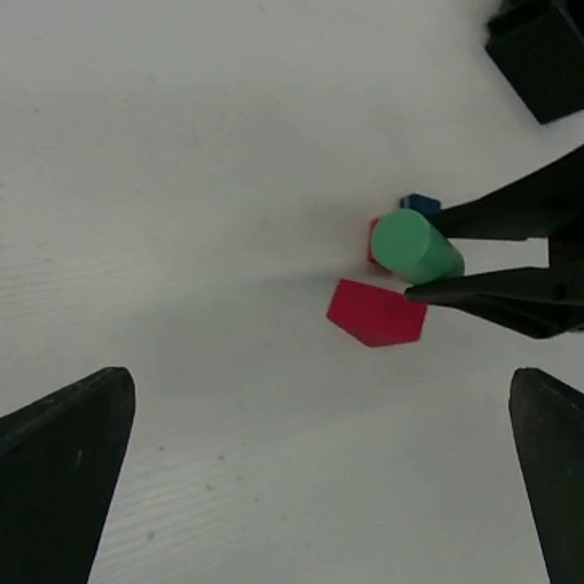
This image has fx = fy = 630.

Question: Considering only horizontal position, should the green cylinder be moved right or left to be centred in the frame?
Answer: left

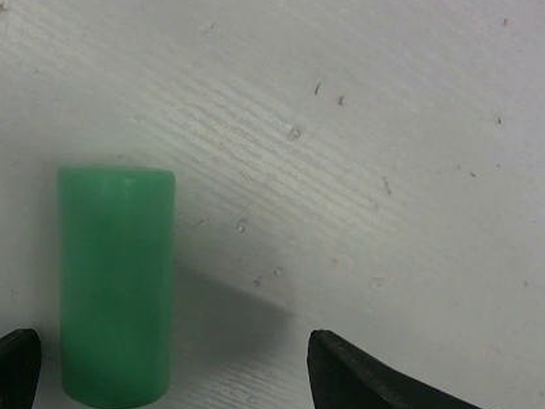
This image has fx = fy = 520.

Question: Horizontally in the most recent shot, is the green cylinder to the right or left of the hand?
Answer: left

